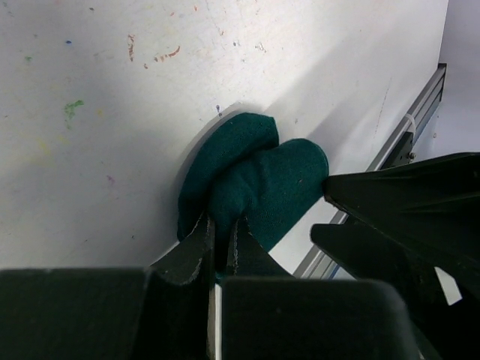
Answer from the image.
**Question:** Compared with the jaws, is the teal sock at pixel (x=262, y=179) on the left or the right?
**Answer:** right

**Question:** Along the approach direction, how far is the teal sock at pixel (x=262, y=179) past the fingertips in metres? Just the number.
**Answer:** 0.012

